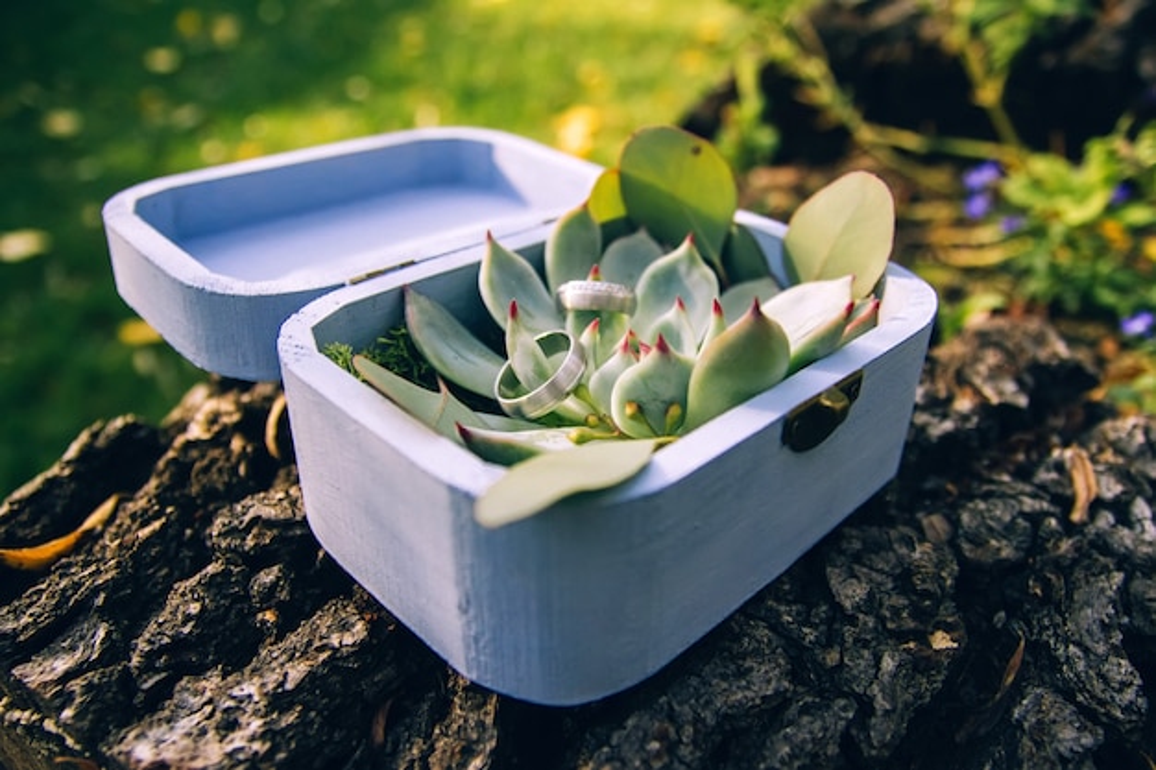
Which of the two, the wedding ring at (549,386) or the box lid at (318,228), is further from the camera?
the box lid
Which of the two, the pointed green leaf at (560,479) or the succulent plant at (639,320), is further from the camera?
the succulent plant
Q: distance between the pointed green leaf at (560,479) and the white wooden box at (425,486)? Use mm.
approx. 31 millimetres
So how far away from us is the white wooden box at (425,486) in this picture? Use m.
approx. 0.304 metres
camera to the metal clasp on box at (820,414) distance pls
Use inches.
approx. 13.0 inches
